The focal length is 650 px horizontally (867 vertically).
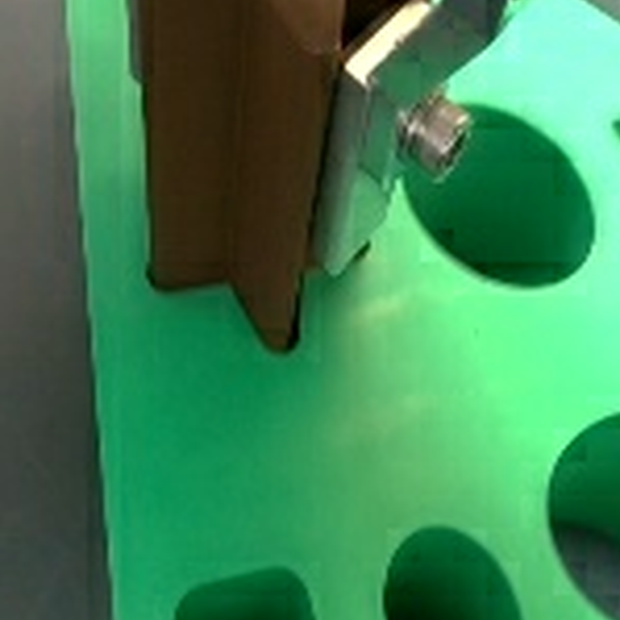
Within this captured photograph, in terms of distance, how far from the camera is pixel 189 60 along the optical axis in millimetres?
120

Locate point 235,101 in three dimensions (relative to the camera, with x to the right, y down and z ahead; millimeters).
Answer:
(-15, -31, 127)

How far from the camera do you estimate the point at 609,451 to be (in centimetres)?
17.4

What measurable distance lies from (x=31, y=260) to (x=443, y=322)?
0.452 feet

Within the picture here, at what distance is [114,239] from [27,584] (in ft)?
0.246

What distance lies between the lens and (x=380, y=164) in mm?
119

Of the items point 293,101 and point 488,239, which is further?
point 488,239

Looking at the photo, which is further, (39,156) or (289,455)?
(39,156)

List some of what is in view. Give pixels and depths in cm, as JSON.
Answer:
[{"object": "board", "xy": [189, 501], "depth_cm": 13.5}]

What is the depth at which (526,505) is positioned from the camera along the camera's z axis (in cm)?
14.9

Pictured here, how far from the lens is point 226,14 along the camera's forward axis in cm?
11.7

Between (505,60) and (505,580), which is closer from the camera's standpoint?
(505,580)

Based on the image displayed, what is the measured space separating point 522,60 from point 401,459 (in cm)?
11.8

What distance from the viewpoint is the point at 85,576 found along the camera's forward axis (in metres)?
0.174

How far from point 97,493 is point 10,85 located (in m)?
0.141

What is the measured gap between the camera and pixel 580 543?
0.656ft

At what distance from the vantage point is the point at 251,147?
0.129 metres

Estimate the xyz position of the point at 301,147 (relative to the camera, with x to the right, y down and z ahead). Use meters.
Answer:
(-0.002, -0.022, 0.117)
